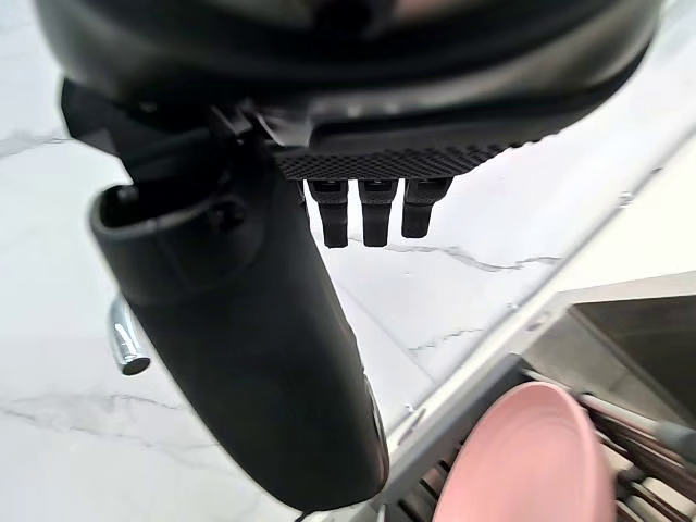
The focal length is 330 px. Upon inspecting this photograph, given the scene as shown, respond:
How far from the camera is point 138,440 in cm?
53.9

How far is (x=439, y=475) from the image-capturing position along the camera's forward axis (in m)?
0.31

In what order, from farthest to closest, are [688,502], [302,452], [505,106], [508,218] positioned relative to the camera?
[508,218]
[688,502]
[302,452]
[505,106]

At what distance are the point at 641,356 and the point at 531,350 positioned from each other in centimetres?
8.5

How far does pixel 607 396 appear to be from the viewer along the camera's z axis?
0.30m

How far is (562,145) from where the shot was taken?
491 mm

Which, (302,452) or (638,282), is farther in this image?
(638,282)

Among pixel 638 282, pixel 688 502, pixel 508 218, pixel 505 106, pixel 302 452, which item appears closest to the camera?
pixel 505 106

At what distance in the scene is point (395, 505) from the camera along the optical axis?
0.31 metres

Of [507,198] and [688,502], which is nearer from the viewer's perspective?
[688,502]

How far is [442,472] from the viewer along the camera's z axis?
1.013 ft

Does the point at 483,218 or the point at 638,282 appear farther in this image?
the point at 483,218

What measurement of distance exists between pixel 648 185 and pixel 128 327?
25.31 inches

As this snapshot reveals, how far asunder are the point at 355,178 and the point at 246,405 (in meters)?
0.06

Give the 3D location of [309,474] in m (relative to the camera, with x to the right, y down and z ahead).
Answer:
(-0.010, 0.050, 0.078)

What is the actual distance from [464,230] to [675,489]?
0.37 m

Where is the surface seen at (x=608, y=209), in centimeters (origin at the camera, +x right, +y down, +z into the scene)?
(36.8, -7.9, 46.8)

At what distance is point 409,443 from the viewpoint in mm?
372

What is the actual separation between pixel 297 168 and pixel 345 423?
0.193 ft

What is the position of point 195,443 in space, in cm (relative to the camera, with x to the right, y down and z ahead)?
(-25.1, 28.7, 52.7)

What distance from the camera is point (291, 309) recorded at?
6.1 cm

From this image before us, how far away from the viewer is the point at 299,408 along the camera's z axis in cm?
6.9
